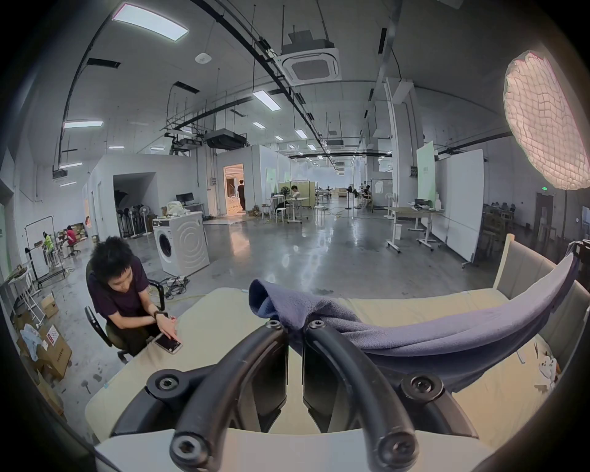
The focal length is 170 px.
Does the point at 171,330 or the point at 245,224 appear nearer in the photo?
the point at 171,330

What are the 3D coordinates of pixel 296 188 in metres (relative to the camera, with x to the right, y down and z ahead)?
(0.031, -1.817, 6.434)

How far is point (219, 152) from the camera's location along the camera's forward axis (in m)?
6.760

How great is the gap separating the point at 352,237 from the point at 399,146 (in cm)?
369.4

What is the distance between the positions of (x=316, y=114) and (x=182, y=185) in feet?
20.678

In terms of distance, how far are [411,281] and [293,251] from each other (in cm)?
194.8

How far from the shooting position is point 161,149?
17.131 ft

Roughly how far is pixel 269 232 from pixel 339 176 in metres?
4.091

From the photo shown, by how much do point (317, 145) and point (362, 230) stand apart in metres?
4.761

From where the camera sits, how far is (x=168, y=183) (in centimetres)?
538.6

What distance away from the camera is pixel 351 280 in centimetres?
201.2

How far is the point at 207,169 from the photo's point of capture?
6.404m

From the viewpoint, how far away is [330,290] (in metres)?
1.837

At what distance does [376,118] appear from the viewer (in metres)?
5.219

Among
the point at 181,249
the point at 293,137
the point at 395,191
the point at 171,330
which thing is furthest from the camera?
the point at 293,137

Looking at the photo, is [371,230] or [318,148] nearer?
[371,230]

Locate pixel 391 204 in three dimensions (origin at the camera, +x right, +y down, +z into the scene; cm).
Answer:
(374.9, -126.0, 611.9)

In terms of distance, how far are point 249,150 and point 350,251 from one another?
589.7 cm

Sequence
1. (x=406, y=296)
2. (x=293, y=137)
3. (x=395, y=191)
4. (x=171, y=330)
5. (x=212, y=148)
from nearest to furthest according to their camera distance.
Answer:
(x=171, y=330), (x=406, y=296), (x=395, y=191), (x=212, y=148), (x=293, y=137)

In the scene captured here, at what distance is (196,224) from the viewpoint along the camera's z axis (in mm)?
2254

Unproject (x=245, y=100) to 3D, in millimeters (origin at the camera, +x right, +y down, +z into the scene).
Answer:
(-1345, -3675, 3675)

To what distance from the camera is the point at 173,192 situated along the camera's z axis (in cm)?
562.1

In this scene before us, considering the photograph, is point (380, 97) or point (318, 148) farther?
point (318, 148)
